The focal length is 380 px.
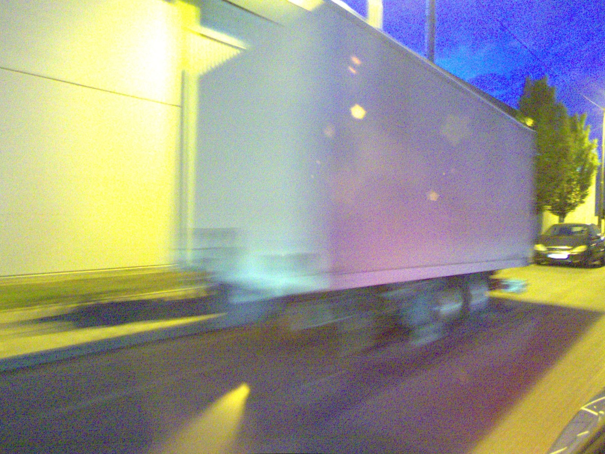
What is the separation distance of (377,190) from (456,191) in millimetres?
1783

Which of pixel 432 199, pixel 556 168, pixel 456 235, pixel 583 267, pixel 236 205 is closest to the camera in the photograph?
pixel 236 205

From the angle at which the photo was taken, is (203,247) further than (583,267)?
No

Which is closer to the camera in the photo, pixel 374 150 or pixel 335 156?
pixel 335 156

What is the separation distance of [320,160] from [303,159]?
0.16 metres

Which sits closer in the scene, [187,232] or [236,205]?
[236,205]

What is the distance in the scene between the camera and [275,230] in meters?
3.50

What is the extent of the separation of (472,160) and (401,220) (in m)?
2.03

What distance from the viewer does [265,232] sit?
3.60 m

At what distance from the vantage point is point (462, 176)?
17.1 ft

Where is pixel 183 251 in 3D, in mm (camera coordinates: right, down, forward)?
(-1552, 310, 4834)

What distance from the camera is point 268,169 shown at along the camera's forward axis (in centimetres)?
357

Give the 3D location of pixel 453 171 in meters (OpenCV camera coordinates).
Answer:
(1.99, -0.71, 5.02)

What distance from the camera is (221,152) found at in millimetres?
4200

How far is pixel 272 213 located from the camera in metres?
3.53

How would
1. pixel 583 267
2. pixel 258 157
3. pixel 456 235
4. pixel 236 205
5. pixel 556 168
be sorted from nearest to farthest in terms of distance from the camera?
pixel 258 157 → pixel 236 205 → pixel 456 235 → pixel 583 267 → pixel 556 168

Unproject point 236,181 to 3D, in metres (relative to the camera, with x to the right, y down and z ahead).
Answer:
(-0.71, -0.47, 3.97)

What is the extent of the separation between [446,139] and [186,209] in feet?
11.3

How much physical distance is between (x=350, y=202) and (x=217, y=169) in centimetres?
164

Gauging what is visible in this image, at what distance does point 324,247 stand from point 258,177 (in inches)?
38.5

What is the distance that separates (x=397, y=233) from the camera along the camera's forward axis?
410 cm

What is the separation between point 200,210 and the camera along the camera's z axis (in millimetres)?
4522

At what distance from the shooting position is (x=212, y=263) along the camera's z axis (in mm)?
3891
